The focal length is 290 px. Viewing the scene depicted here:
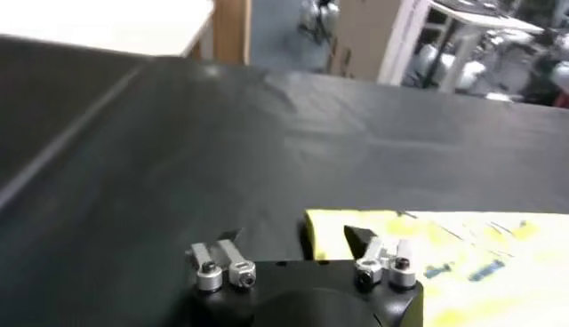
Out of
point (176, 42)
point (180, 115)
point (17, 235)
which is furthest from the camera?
point (176, 42)

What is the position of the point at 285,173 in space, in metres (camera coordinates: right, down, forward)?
(0.001, 0.010, 0.316)

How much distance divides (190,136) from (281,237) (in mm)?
155

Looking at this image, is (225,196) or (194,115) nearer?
(225,196)

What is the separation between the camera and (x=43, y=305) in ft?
0.614

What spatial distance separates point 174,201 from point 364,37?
1242mm

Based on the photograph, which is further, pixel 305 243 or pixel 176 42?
pixel 176 42

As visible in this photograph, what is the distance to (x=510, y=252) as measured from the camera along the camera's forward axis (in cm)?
28.9

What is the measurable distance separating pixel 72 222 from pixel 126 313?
0.090 metres

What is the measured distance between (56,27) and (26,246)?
38.1 cm

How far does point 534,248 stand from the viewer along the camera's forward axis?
0.983 ft

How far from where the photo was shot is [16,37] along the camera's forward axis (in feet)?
1.282

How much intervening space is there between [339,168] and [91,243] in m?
0.249

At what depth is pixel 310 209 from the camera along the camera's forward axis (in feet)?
0.943

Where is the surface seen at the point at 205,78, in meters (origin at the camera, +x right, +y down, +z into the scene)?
(-0.113, -0.122, 0.416)

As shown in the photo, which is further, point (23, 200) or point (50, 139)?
point (50, 139)

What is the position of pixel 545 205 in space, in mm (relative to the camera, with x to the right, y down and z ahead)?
(336, 53, 374)

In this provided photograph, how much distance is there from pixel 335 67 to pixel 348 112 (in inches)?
49.22

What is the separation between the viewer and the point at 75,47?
0.404 m

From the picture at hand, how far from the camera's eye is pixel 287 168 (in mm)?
322

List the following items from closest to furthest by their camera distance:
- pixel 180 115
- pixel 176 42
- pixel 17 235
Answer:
1. pixel 17 235
2. pixel 180 115
3. pixel 176 42

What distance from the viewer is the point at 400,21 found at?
3.541 feet

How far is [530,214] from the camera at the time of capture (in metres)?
0.338
